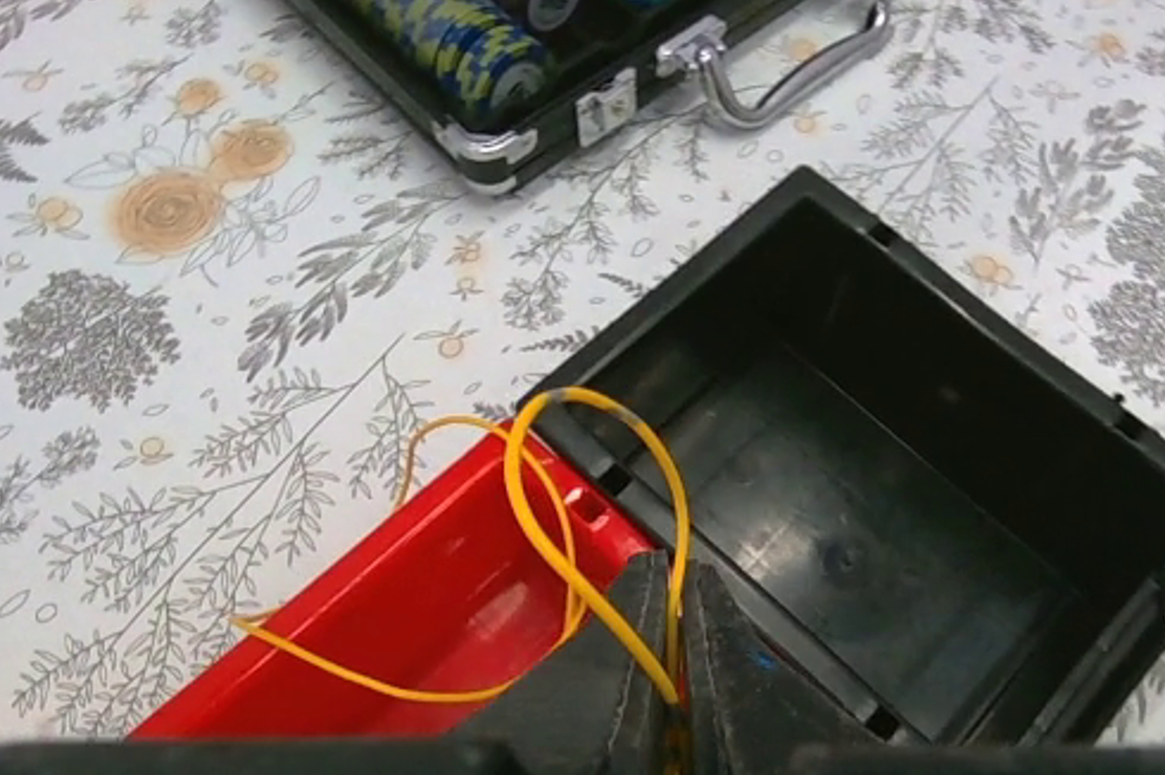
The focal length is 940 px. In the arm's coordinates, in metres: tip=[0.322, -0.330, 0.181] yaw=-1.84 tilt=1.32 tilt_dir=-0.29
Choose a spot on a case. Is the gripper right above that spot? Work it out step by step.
Case: pixel (626, 51)
Where the gripper would land: (639, 743)
Gap right in the image ≈ -0.014 m
Gap up in the image ≈ 0.249 m
Image right, in the arm's axes = (cos(yaw), sin(yaw)) = (cos(-1.84), sin(-1.84)) = (-0.266, -0.964)
Image up, in the arm's axes = (-sin(yaw), cos(yaw)) = (0.964, -0.266)
Move = gap right · image right + gap up · image up = -0.014 · (-0.266, -0.964) + 0.249 · (0.964, -0.266) = (0.244, -0.053) m
New position = tip + move = (0.322, -0.330) + (0.244, -0.053) = (0.566, -0.383) m
Length of the move = √(0.244² + (-0.053)²) = 0.250 m
Lined up (within 0.02 m)? 0.250 ≥ 0.02, so no
